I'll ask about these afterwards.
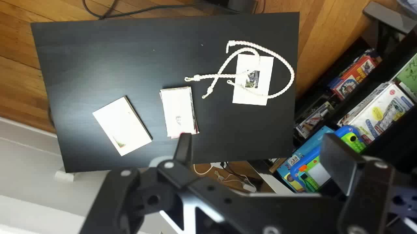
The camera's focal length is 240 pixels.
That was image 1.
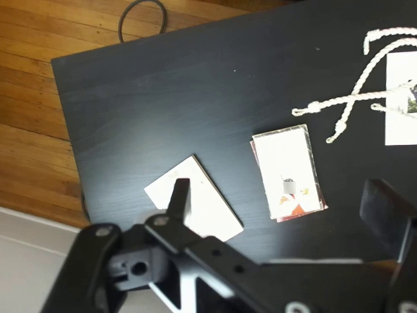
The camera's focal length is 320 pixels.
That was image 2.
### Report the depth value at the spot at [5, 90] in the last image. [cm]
127.0 cm

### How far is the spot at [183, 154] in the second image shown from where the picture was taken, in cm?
69.3 cm

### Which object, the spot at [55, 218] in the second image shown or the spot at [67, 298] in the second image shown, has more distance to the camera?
The spot at [55, 218] in the second image shown

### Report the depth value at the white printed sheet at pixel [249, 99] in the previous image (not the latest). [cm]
90.0 cm

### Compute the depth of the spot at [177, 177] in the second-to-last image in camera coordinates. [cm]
10.5 cm

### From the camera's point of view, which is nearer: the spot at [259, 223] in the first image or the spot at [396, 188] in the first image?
The spot at [259, 223] in the first image

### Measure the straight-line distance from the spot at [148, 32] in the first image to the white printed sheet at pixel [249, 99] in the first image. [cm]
42.9 cm

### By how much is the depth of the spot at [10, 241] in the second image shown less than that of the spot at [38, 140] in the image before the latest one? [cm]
18.3 cm

